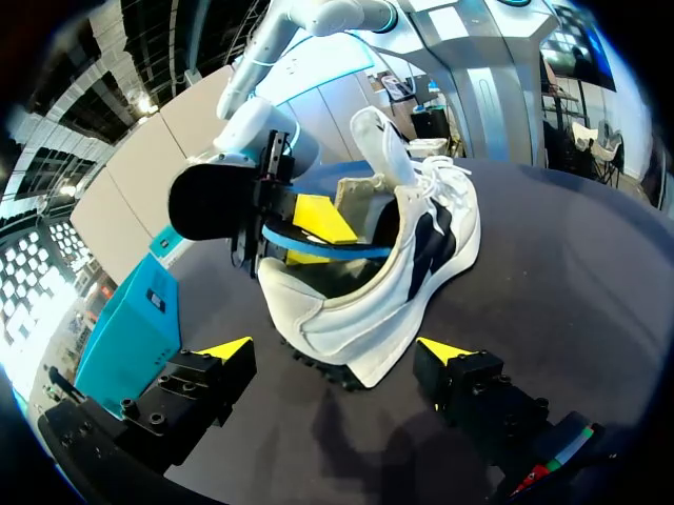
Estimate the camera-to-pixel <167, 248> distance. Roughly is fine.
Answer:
51 inches
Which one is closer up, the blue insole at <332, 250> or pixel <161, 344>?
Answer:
the blue insole at <332, 250>
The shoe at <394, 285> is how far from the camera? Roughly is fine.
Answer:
5 inches
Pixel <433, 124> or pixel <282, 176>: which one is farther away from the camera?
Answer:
pixel <433, 124>
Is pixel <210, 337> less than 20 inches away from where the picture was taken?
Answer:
yes
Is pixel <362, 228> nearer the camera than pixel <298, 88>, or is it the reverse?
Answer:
pixel <362, 228>
